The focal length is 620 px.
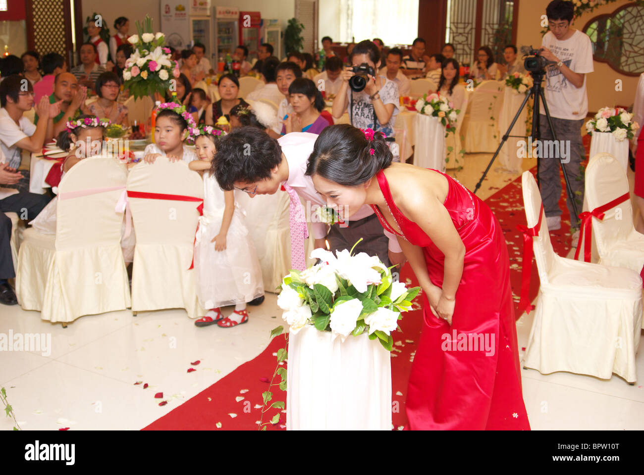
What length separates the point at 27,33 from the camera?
937cm

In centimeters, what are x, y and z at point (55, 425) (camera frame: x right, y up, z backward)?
(-107, -75, -249)

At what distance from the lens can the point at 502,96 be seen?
26.7ft

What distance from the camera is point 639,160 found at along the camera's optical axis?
346 centimetres

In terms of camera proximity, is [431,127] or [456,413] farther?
[431,127]

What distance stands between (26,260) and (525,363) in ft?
9.21

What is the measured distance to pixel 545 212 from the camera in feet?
16.7

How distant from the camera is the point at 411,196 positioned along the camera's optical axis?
6.09ft

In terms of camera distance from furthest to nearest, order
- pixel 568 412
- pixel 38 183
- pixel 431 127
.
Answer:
pixel 431 127
pixel 38 183
pixel 568 412

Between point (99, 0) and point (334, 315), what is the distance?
35.6 ft

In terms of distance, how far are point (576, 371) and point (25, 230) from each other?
309 centimetres

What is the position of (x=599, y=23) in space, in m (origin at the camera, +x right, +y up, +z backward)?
(5.02, 3.88, -11.28)

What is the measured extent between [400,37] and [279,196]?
1301 centimetres

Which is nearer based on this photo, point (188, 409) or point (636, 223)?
point (188, 409)

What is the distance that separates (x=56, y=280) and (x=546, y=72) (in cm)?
357

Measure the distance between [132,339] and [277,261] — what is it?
1.03 m

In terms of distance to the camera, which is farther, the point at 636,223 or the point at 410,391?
the point at 636,223

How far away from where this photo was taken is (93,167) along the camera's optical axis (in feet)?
11.1

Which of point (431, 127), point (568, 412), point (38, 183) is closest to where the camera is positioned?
point (568, 412)

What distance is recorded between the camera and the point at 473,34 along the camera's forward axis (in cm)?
1324

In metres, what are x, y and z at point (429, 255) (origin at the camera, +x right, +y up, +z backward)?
(0.38, -0.06, -2.18)

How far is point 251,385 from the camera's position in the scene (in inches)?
111

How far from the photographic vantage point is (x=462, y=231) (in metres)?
2.09
